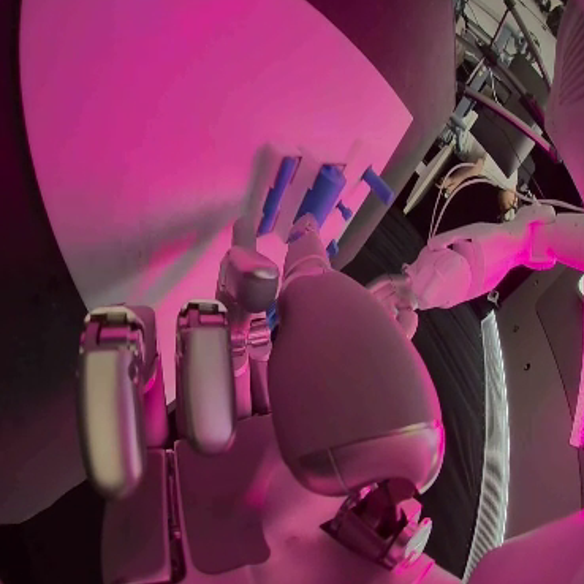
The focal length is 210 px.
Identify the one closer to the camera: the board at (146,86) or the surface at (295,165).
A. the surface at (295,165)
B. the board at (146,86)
B
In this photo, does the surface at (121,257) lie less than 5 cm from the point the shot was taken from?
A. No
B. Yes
A
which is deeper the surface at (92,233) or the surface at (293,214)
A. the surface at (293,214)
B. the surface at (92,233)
A
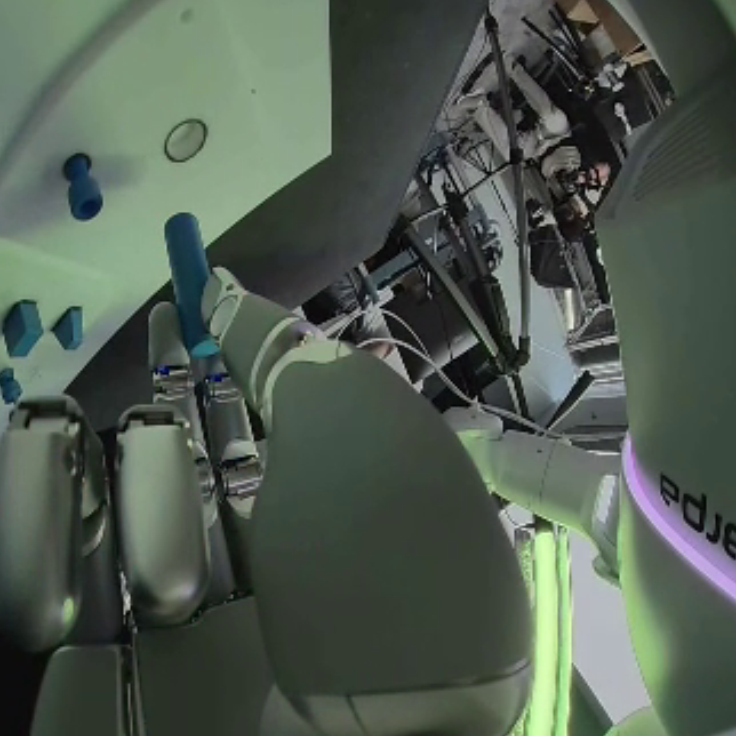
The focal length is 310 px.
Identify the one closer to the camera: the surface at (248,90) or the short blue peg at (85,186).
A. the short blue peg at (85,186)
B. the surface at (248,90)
A
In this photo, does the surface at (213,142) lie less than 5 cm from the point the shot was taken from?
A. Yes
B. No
B
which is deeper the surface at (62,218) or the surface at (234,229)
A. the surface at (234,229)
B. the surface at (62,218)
A
